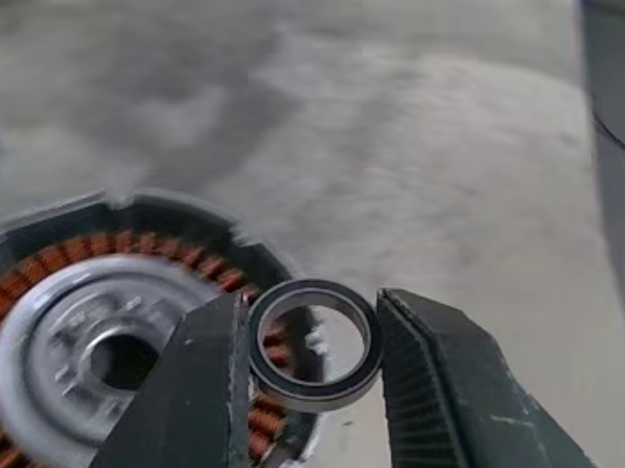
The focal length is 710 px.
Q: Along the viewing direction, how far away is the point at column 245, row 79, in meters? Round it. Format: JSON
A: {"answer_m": 0.26}
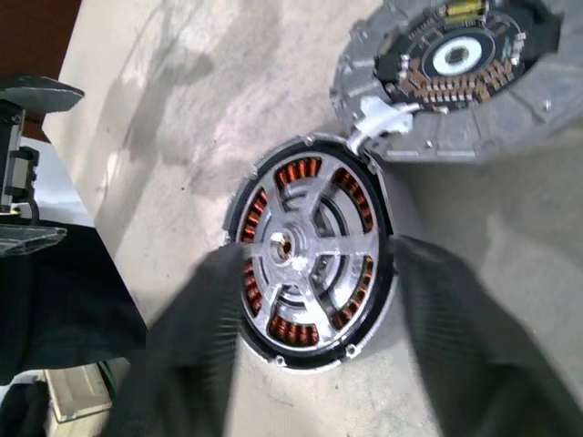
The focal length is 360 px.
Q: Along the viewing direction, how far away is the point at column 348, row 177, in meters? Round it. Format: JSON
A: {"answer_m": 0.14}
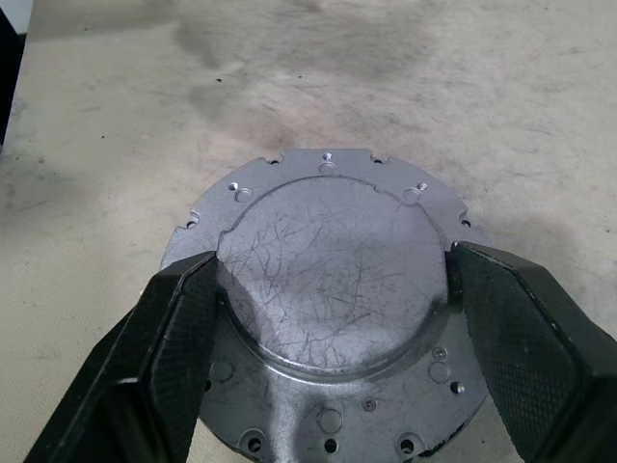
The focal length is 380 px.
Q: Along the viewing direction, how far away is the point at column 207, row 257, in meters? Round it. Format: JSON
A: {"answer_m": 0.10}
